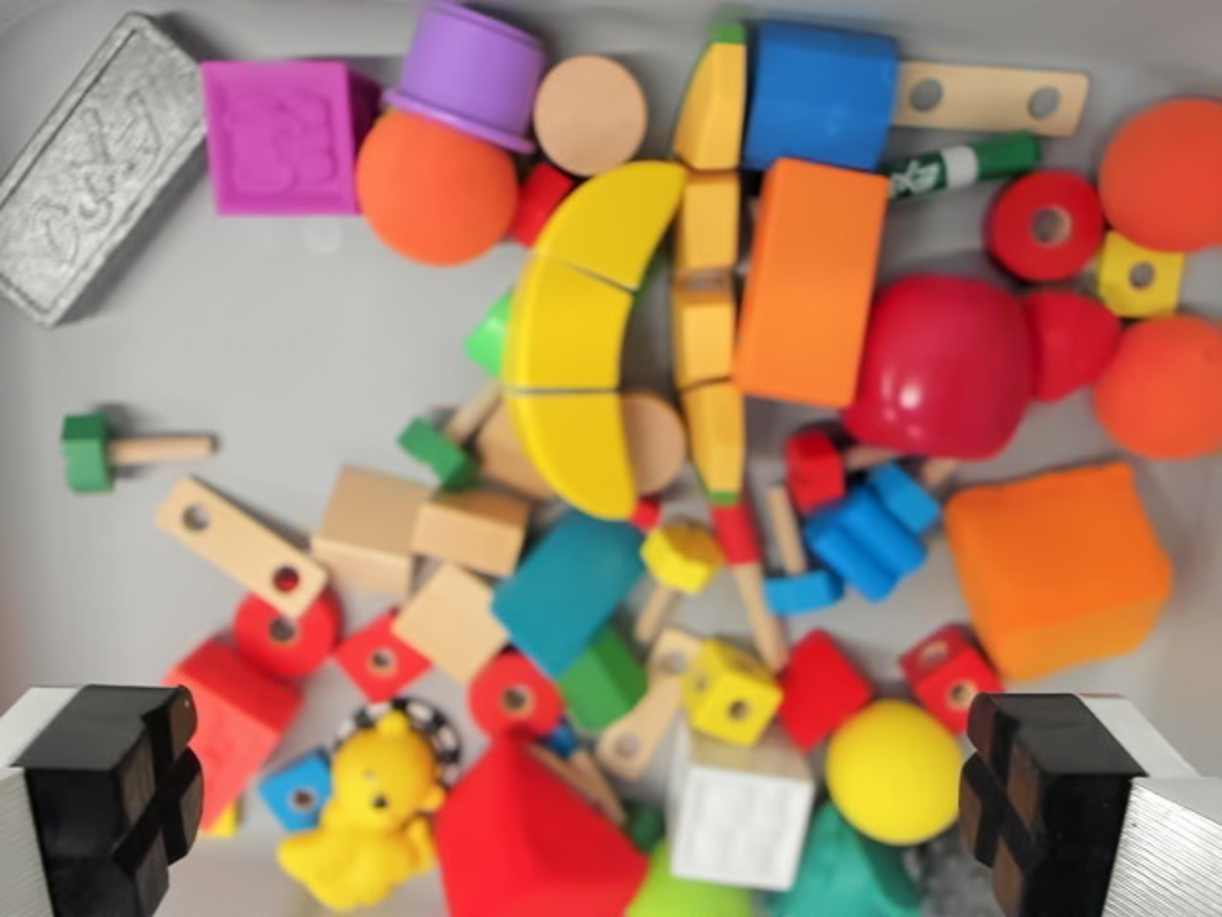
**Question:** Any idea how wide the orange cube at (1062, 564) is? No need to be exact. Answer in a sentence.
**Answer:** The real-world width of the orange cube at (1062, 564) is close to 0.09m.

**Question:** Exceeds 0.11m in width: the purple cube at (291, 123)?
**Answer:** no

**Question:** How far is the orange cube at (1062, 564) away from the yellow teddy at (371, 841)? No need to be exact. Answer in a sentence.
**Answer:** Measured point to point, the orange cube at (1062, 564) and the yellow teddy at (371, 841) are 0.34m apart.

